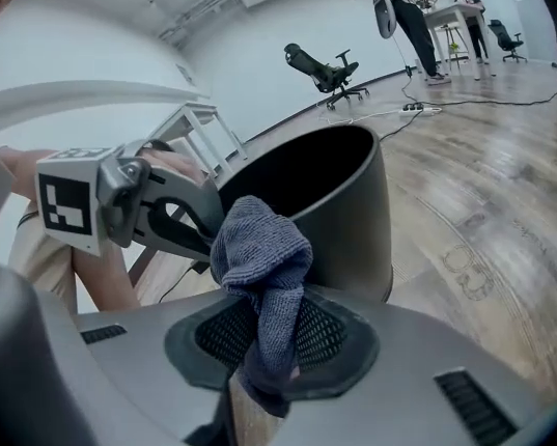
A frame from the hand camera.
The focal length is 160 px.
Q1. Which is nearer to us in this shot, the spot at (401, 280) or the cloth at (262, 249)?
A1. cloth at (262, 249)

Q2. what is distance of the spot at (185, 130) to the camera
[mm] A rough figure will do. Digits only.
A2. 1314

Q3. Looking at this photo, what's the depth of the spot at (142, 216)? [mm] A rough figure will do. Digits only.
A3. 127

